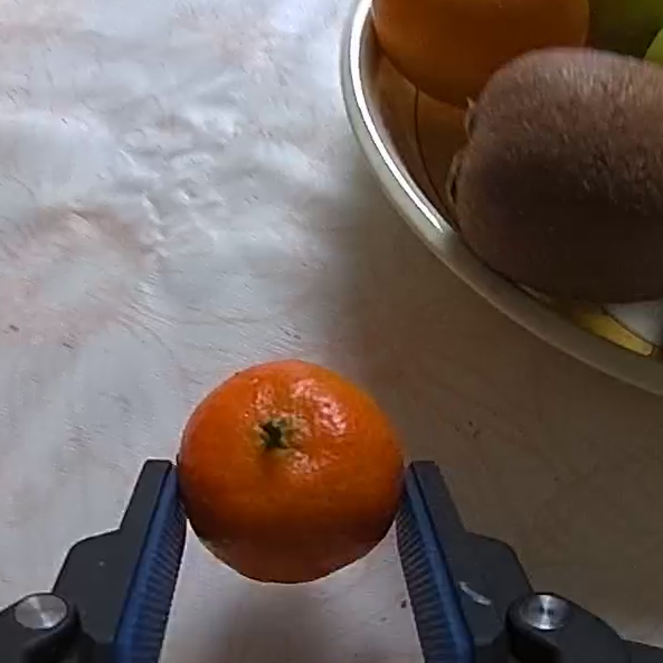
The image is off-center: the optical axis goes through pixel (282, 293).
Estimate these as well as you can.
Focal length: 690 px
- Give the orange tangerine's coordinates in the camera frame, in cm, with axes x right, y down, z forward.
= [0.1, 2.6, 9.9]
